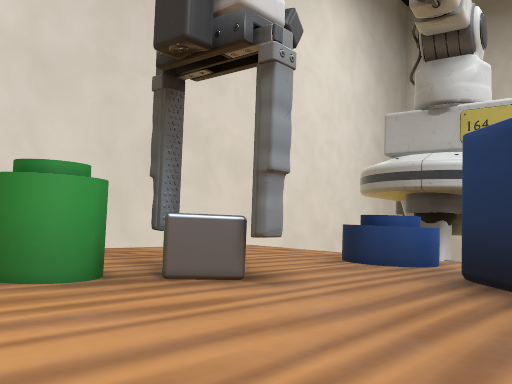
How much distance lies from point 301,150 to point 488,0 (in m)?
3.828

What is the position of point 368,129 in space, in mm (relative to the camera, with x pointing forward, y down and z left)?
(5832, -813, -1464)

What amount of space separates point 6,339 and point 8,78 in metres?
2.737

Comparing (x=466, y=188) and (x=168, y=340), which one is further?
(x=466, y=188)

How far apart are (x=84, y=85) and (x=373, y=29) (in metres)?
4.403

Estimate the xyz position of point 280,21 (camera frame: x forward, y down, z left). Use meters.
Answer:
(0.277, -0.105, -0.015)

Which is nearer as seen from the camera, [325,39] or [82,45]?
[82,45]

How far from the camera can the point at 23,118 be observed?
250.7 cm

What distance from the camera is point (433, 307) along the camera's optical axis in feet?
0.651

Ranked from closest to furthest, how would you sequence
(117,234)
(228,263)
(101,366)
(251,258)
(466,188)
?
1. (101,366)
2. (228,263)
3. (466,188)
4. (251,258)
5. (117,234)

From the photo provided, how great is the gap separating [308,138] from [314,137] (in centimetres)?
12.0

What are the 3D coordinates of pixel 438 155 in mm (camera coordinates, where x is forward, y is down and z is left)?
(718, -58, -292)

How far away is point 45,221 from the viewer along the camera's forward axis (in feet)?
0.731

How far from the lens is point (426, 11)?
72.9 cm

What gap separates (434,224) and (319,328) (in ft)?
2.078

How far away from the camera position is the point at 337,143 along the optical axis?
5.207m

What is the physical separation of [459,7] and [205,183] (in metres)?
2.955

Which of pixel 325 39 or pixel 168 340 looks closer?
pixel 168 340

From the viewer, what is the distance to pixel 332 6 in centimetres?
515.4

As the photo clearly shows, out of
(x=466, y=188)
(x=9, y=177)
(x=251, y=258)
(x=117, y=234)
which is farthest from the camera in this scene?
(x=117, y=234)

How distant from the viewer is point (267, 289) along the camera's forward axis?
0.761 feet

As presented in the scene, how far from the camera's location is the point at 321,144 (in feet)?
16.193

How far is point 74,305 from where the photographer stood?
173 mm
